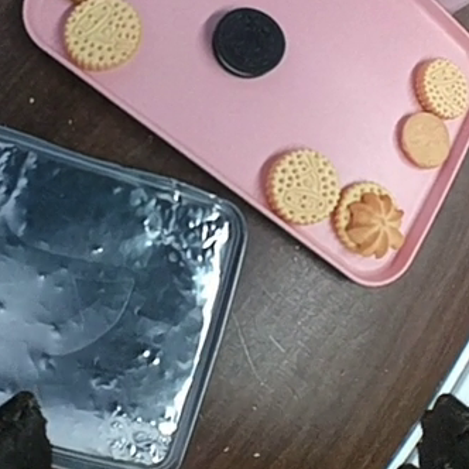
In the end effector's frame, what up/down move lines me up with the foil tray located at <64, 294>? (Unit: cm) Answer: Go 8 centimetres down.
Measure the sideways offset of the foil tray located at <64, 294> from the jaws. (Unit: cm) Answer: Maybe 10 centimetres left.
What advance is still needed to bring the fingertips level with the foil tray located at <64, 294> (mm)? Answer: Approx. 146 millimetres.
